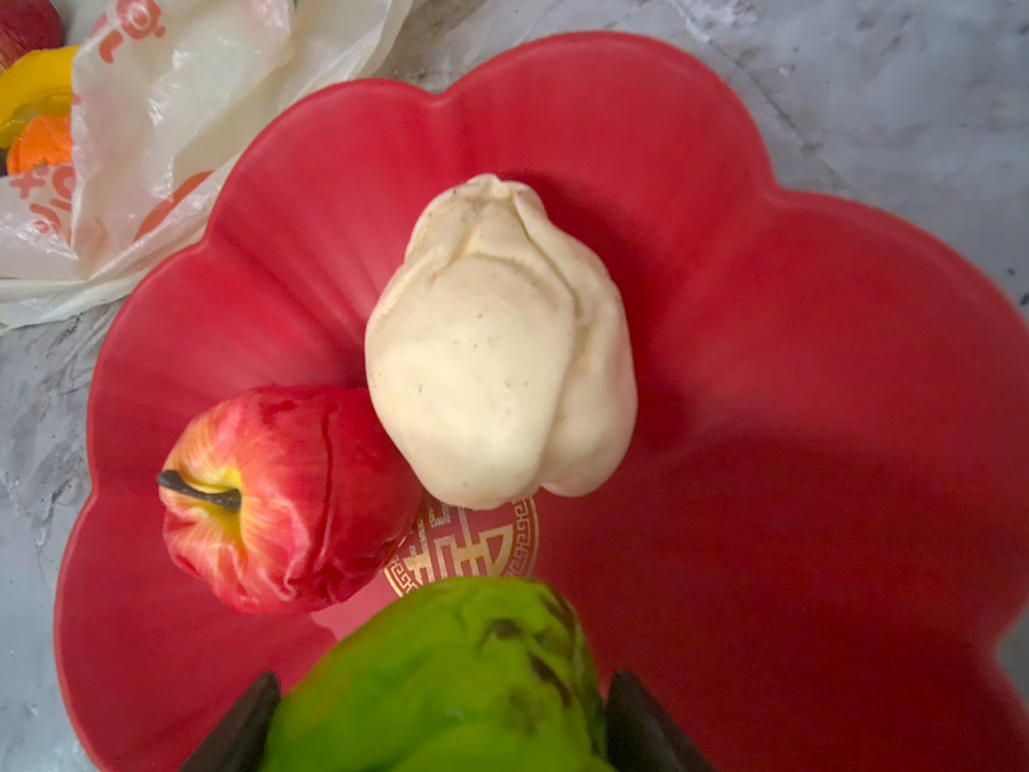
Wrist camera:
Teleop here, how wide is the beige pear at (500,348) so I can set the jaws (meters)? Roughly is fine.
0.06 m

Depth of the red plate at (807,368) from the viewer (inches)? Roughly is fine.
4 in

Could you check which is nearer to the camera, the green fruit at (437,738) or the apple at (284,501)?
the green fruit

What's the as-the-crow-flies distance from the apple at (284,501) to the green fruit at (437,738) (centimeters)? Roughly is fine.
7 cm

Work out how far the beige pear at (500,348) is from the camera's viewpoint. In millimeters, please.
99 mm

